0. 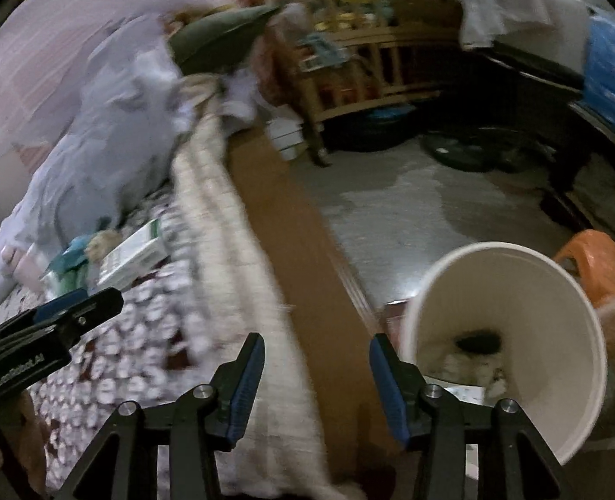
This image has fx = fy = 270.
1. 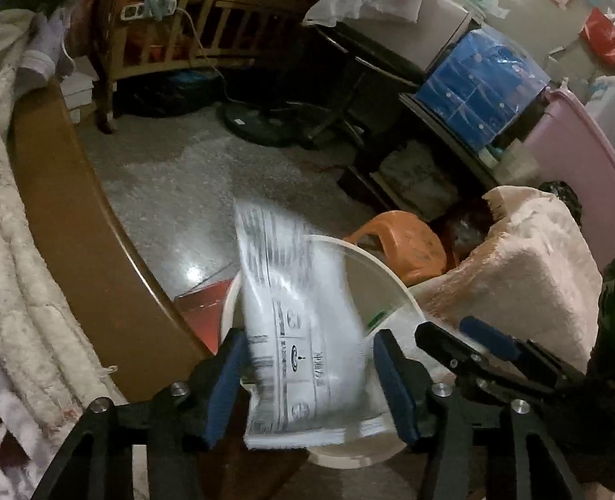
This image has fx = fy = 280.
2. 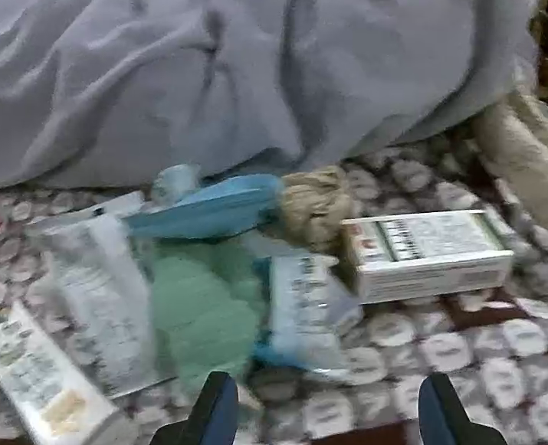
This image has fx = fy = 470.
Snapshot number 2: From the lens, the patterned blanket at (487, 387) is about 0.218 meters away.
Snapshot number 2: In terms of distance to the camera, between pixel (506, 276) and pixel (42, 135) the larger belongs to pixel (42, 135).
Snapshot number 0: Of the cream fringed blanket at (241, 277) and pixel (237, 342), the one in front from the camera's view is pixel (237, 342).
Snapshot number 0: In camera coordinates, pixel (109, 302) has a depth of 0.138 meters.
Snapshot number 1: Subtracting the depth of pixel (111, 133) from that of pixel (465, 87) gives -0.110 meters.
